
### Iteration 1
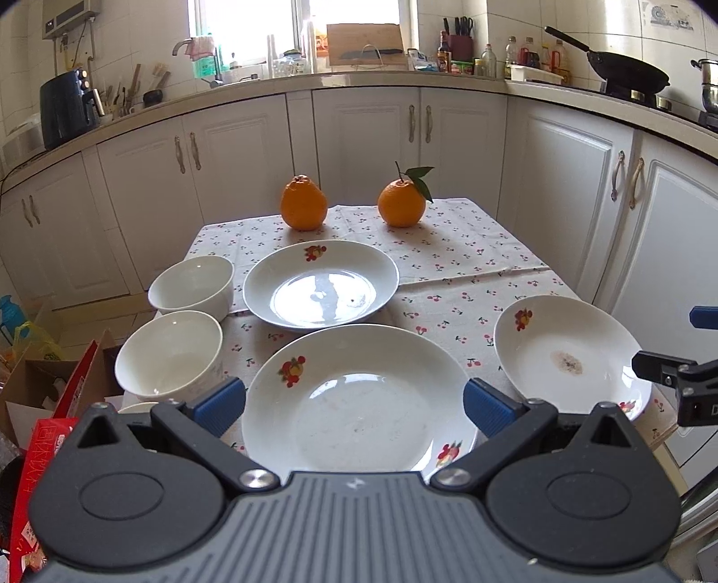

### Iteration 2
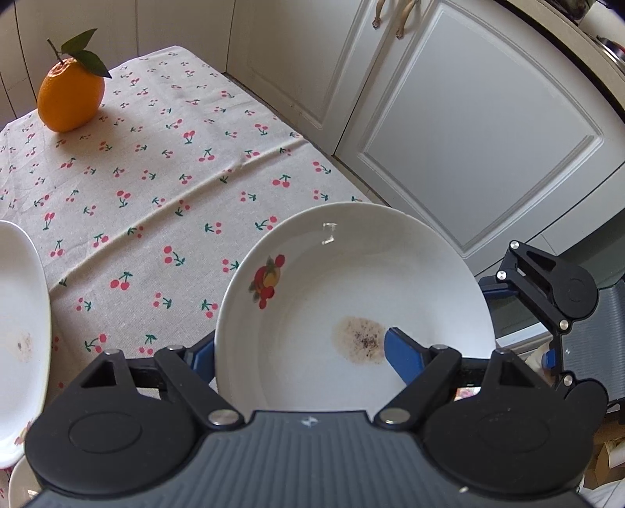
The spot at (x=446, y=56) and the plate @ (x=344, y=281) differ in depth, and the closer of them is the plate @ (x=344, y=281).
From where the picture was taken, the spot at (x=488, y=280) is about 186 millimeters away.
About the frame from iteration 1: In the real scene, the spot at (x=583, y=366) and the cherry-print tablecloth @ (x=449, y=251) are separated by 274 millimeters, point to point.
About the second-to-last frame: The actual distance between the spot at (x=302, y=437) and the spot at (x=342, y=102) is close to 1097 millimeters.
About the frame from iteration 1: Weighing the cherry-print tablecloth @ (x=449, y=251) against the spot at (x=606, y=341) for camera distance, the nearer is the spot at (x=606, y=341).
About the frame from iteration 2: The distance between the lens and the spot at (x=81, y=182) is 194 millimeters.
